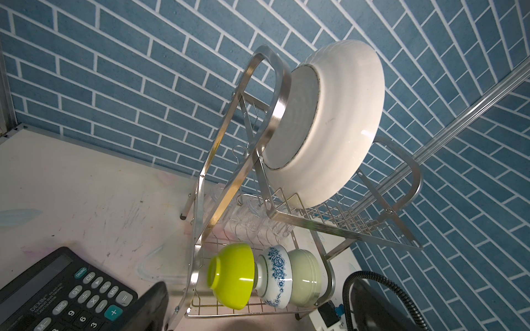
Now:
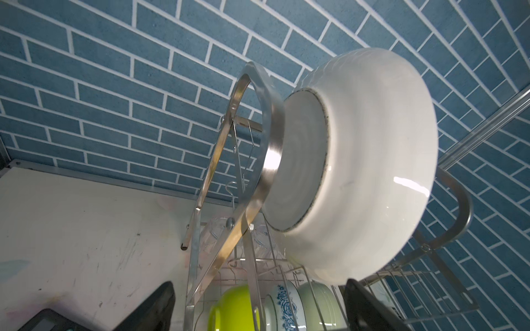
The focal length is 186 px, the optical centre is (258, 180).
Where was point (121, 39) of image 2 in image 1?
[144, 21]
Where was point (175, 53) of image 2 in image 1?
[190, 39]
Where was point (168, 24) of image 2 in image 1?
[187, 14]
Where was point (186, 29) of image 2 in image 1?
[202, 19]
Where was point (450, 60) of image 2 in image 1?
[416, 73]
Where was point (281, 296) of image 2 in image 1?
[271, 253]
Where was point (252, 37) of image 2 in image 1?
[258, 34]
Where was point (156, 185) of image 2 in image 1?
[156, 162]
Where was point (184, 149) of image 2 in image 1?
[187, 129]
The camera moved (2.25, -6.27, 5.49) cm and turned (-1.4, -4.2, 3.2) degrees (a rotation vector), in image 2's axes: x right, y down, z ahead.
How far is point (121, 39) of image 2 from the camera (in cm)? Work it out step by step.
Same point in image 1: (144, 21)
Lens distortion: small, but non-square pixels can throw off triangulation
Estimated depth ≈ 32.5 cm
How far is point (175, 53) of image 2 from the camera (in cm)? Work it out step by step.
Same point in image 1: (190, 39)
Lens distortion: small, but non-square pixels can throw off triangulation
Estimated depth ≈ 34.8 cm
